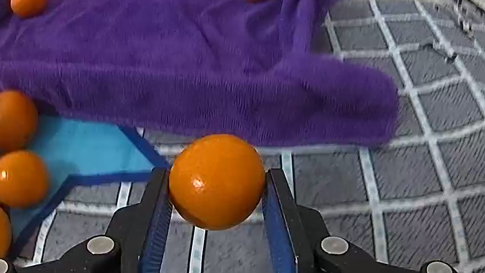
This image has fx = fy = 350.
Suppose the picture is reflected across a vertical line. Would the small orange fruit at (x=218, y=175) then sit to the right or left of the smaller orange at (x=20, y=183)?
Left.

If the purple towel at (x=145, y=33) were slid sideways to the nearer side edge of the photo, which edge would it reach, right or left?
Left.

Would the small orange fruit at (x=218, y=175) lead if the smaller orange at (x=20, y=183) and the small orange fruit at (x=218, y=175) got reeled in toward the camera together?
Yes.

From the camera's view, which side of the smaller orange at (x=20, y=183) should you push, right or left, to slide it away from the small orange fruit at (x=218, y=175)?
Right.

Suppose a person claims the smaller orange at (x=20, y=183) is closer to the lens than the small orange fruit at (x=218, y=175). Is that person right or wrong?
Wrong.

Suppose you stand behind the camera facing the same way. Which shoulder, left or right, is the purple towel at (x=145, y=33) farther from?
Right.

